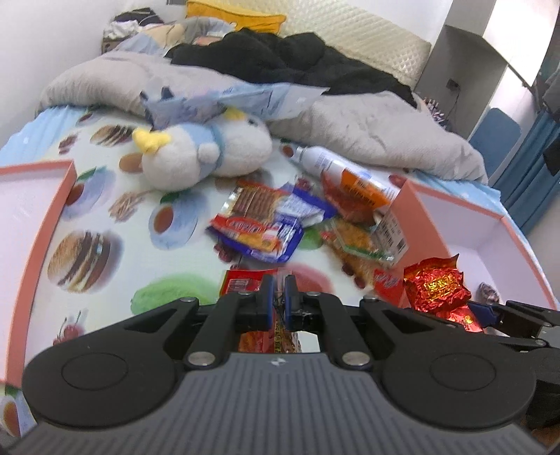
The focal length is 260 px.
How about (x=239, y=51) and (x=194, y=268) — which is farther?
(x=239, y=51)

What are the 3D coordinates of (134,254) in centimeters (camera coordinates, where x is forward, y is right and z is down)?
(29.5, -18.4, 4.4)

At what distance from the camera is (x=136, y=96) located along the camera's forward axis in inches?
18.86

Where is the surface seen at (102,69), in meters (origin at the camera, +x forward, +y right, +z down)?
(0.493, -0.472, -0.401)

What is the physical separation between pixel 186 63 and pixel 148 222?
576 millimetres

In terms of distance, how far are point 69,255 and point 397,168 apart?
2.497 feet

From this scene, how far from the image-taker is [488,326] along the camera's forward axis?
0.475ft

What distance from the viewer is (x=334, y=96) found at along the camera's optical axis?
70.8 centimetres

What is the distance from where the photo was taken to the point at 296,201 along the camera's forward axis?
1.394 ft

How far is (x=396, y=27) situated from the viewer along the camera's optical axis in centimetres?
142.1

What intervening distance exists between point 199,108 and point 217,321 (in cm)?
37.4

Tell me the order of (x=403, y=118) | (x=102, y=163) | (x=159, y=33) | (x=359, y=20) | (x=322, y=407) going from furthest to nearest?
1. (x=359, y=20)
2. (x=159, y=33)
3. (x=403, y=118)
4. (x=102, y=163)
5. (x=322, y=407)

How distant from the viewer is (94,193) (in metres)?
0.339

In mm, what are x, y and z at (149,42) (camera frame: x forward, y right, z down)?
(870, -587, -797)

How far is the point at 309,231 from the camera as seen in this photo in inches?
16.29

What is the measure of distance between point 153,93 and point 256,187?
0.249 meters

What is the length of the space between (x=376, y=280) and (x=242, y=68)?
62.2cm

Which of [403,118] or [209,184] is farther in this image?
[403,118]

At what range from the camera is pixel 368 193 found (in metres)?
0.427

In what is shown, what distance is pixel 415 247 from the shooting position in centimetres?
34.3

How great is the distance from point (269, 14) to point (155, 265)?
68.27 inches

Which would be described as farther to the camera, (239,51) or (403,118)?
(403,118)

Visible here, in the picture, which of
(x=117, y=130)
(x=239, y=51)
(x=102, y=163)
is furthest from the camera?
(x=239, y=51)
